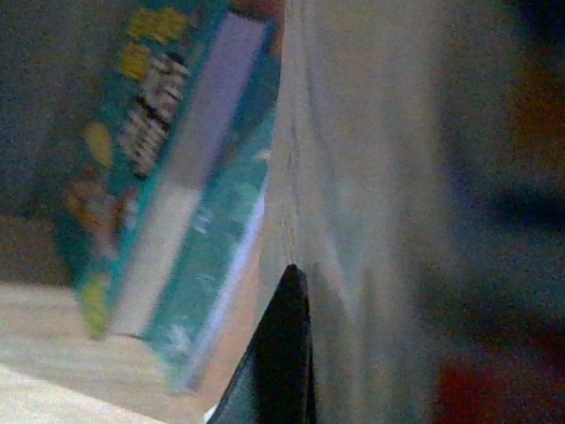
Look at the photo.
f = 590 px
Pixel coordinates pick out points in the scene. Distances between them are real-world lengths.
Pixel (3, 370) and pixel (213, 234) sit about 16 cm from each other.
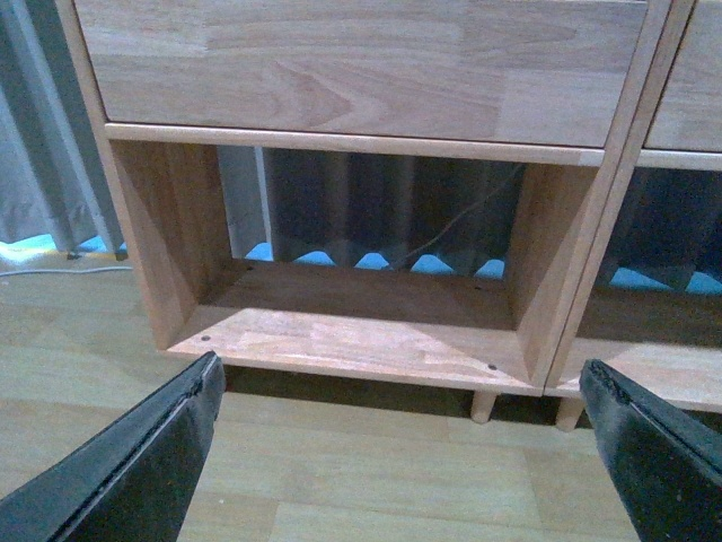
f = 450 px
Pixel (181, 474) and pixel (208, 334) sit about 67 cm from each other.
